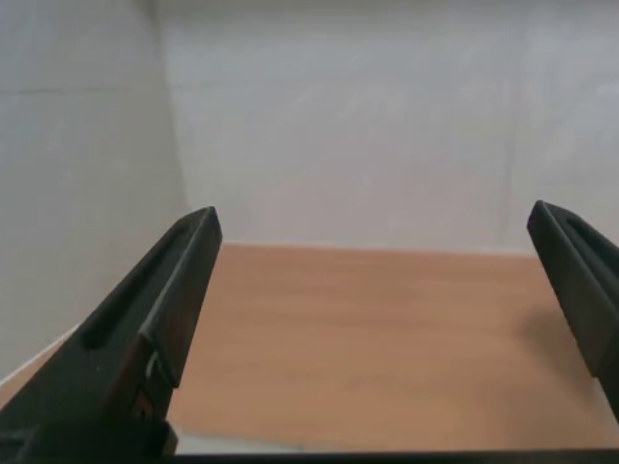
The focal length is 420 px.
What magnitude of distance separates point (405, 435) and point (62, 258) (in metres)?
0.620

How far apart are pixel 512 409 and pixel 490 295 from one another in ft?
1.006

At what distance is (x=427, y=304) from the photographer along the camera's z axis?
2.488ft

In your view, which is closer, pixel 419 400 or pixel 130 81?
pixel 419 400

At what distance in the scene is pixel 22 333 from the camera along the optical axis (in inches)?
26.37

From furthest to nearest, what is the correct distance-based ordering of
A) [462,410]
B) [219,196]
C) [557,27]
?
1. [219,196]
2. [557,27]
3. [462,410]

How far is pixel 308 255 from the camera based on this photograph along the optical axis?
101.1 centimetres

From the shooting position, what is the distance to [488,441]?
458 mm

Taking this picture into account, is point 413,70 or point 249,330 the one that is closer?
point 249,330

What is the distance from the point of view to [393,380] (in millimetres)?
570

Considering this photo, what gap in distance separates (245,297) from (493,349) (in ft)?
1.508

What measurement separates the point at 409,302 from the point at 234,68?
2.087 feet

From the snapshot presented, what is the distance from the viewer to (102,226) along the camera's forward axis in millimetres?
828

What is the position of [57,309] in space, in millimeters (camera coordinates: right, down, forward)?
(-418, 130, 732)

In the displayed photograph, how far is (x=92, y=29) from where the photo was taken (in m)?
0.785

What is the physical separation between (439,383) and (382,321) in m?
0.173

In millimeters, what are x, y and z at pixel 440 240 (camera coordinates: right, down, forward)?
(322, 20, 1006)

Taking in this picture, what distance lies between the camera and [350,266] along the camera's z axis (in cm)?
94.2

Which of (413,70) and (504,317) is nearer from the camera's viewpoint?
(504,317)

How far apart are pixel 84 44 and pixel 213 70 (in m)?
0.270

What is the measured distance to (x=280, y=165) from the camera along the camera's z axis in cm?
101.8

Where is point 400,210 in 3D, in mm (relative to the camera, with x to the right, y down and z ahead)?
(220, -52, 999)

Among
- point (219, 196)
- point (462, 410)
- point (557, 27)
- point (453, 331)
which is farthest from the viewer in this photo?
point (219, 196)
